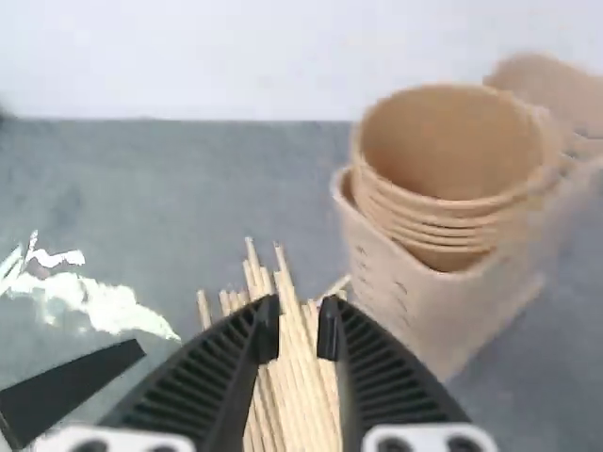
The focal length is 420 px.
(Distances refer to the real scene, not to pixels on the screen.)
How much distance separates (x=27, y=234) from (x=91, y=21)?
0.721ft

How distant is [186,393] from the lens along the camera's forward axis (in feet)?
0.28

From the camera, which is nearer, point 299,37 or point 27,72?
point 299,37

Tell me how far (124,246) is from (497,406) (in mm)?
325

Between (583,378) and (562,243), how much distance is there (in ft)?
0.34

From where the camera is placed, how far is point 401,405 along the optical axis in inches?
3.28

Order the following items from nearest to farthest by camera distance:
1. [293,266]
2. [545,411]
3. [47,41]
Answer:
1. [545,411]
2. [293,266]
3. [47,41]

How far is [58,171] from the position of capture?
1.490 ft

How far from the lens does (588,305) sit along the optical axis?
30.5cm

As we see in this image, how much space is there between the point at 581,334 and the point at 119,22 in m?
0.48

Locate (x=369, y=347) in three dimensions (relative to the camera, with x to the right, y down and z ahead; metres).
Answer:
(0.014, 0.029, 0.101)

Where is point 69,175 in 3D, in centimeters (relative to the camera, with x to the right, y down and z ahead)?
(-25.4, -5.3, 44.8)

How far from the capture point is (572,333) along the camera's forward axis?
0.967ft

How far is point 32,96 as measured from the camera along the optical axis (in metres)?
0.52

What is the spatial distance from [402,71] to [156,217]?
0.894 feet

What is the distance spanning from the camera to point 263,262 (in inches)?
14.07

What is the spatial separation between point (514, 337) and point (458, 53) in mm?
250

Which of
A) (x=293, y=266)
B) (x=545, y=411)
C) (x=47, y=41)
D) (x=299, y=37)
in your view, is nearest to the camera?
(x=545, y=411)

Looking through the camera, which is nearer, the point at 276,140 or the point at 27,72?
the point at 276,140

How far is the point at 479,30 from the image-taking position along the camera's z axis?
36.6cm

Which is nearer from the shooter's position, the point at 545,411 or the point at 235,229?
the point at 545,411

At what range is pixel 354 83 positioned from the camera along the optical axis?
1.409 ft

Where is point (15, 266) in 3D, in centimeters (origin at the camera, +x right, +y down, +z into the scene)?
(-27.0, 3.6, 38.8)
